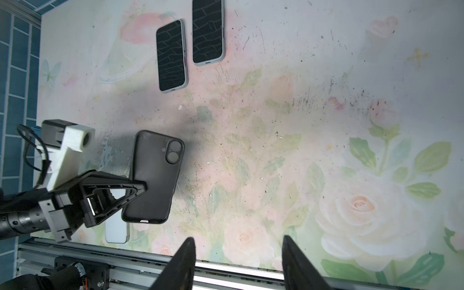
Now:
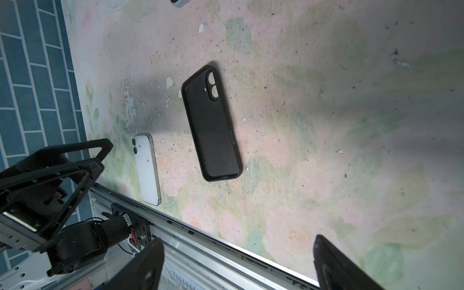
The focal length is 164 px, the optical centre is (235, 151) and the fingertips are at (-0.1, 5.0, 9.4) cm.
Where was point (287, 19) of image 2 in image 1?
[231, 112]
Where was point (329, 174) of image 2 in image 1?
[257, 192]
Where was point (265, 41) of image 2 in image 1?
[220, 120]
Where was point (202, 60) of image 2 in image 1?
[179, 125]
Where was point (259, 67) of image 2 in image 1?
[217, 132]
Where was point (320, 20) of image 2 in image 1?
[246, 114]
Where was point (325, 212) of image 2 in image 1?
[258, 216]
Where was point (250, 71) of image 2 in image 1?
[211, 134]
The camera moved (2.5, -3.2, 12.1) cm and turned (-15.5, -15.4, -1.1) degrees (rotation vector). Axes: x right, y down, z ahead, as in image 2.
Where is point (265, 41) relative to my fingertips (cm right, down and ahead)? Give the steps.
Same point in image 1: (220, 120)
Lens distortion: small, but non-square pixels can throw off triangulation
Estimated depth ≈ 18.5 cm
Right of the camera ≈ 3.4 cm
Down from the camera ≈ -11.6 cm
From the fingertips = (right, down, depth) − fingertips = (3.4, -11.6, 18.5) − (-0.1, 5.0, 9.4) = (3.5, -16.6, 9.1) cm
Between the fingers? no
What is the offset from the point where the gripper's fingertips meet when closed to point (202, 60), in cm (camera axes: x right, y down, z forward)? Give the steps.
Same point in image 1: (179, 125)
Lens distortion: small
With the camera's turn undone = (179, 125) rotated by (15.5, 15.4, 1.1) degrees = (224, 78)
Disparity in x = 224 − 202 = 22 px
Pixels from centre = 224 − 235 = -11 px
Depth = (focal length × move right − pixels from centre × move ahead) / disparity = (164 × 2.5 − (-11) × 12.1) / 22 = (410 − (-133.1)) / 22 = 543.1 / 22 = 24.7 cm
Right of the camera ≈ -5.1 cm
Down from the camera ≈ -13.0 cm
From the fingertips = (right, down, depth) − fingertips = (-5.1, -13.0, 24.7) − (-0.1, 5.0, 9.4) = (-5.0, -18.0, 15.3) cm
Between the fingers? no
